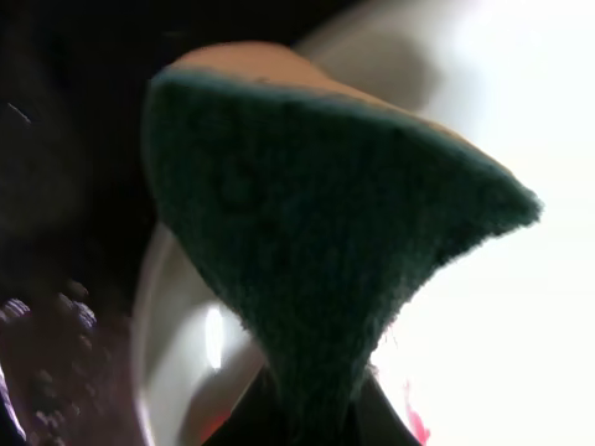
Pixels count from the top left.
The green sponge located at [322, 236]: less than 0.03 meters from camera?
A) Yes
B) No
B) No
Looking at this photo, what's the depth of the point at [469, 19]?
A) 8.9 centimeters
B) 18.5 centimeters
A) 8.9 centimeters
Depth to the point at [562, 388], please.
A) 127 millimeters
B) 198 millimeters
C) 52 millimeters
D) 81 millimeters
A) 127 millimeters
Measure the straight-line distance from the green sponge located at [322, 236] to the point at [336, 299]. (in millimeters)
11 millimeters
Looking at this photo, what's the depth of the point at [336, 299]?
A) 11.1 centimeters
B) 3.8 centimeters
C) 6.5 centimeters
C) 6.5 centimeters
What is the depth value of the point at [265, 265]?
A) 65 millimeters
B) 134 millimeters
A) 65 millimeters
